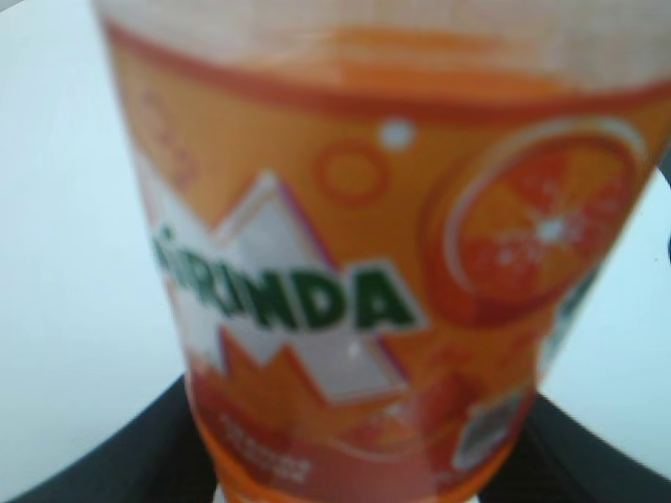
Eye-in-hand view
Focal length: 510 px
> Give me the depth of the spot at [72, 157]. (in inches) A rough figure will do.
12in
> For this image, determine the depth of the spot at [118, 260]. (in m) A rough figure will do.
0.26m
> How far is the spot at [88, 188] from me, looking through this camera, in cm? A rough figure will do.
29cm
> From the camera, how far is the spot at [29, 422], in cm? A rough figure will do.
19cm
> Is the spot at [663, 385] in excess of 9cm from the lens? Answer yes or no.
yes
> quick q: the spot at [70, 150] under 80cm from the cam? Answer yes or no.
yes
